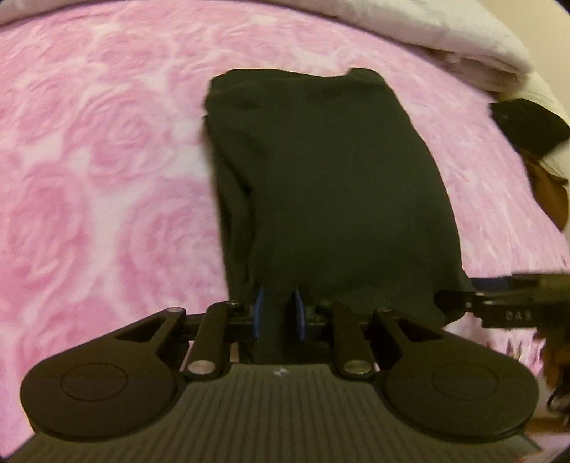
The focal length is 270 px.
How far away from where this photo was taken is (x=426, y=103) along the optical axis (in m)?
0.40

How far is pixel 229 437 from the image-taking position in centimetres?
4.0

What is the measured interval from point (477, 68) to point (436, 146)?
0.60 metres

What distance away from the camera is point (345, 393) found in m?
0.05

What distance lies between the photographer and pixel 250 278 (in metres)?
0.17

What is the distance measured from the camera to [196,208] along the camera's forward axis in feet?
0.64

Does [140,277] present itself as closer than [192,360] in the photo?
No

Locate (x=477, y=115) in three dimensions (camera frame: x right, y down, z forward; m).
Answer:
(0.517, -0.306, 0.507)

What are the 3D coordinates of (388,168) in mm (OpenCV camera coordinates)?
(98, -58, 225)

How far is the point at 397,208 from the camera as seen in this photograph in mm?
213

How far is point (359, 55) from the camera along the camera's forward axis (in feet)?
1.26

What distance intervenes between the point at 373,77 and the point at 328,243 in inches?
8.81

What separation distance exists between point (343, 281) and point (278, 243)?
5.4 centimetres

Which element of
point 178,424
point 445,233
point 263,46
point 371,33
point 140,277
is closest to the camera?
point 178,424

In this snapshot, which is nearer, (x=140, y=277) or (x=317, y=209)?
(x=140, y=277)

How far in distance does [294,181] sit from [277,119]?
2.34 inches

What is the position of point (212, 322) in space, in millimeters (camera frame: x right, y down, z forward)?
(-24, 31, 86)

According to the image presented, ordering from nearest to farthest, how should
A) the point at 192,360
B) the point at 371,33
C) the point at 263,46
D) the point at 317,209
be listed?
the point at 192,360
the point at 317,209
the point at 263,46
the point at 371,33

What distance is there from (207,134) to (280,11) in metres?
0.36

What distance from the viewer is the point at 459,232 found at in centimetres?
29.9

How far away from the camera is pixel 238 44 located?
0.958ft

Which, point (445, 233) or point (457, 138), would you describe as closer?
point (445, 233)

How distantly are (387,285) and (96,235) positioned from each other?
0.746 ft
